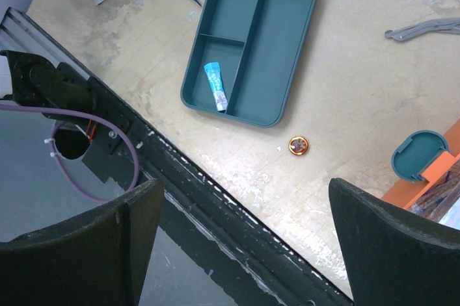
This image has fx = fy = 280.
From this vantage point, how far off is the tray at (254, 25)?
395 millimetres

How far must I push the gripper forward so the fingertips line up with the small turquoise tube?
285 millimetres

The gripper must shift which way to line up with the small turquoise tube, left or right?
Left

